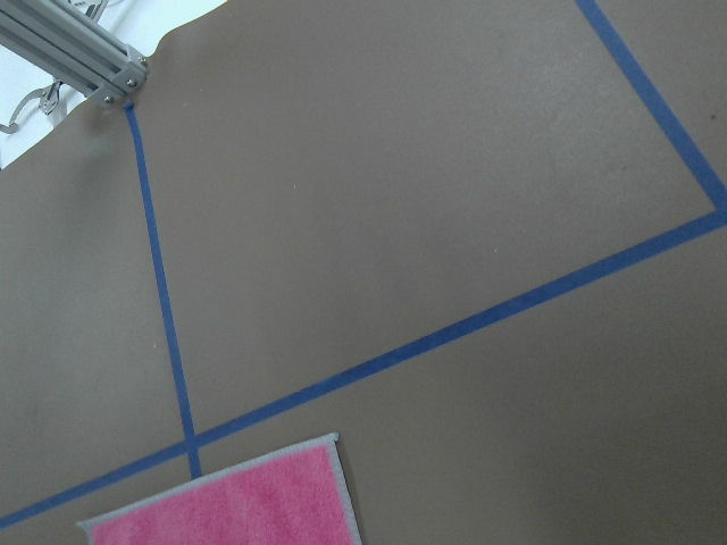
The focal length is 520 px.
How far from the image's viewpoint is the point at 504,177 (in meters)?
0.35

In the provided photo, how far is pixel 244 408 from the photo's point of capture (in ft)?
1.29

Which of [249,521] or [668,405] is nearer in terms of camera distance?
[668,405]

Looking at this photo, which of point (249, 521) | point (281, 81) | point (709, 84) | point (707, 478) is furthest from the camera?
point (281, 81)

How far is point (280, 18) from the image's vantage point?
484 millimetres

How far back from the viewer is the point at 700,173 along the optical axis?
0.30m

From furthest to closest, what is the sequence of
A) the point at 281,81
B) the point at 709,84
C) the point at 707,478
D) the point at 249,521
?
the point at 281,81, the point at 249,521, the point at 709,84, the point at 707,478

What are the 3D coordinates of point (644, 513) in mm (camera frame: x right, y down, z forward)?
(146, 126, 271)

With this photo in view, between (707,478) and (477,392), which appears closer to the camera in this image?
(707,478)

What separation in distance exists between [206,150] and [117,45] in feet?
0.51

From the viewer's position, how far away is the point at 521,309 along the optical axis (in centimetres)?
32.4

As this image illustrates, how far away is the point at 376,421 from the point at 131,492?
22.4cm

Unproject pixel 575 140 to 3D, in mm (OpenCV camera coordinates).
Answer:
(136, -84, 336)

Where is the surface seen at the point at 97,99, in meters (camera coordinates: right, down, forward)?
(-0.277, -0.178, 0.544)

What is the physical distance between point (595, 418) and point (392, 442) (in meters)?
0.12

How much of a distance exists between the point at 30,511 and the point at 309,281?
0.34 metres

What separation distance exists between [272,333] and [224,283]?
0.07 metres

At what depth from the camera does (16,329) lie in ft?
1.76

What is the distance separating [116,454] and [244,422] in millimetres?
133

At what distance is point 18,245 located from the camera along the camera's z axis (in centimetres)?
57.2

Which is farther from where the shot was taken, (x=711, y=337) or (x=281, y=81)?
(x=281, y=81)

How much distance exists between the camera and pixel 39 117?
78.8 cm

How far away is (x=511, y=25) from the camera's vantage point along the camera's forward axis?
0.38 metres
